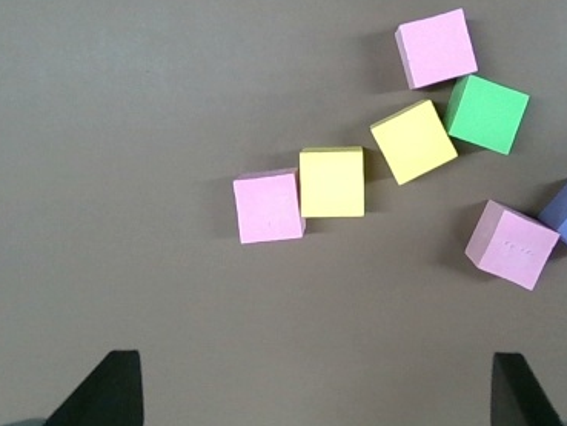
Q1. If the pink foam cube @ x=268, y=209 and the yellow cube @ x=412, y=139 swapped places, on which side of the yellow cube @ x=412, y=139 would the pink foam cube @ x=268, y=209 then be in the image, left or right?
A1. right

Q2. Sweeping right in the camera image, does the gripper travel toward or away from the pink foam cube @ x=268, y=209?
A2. away from

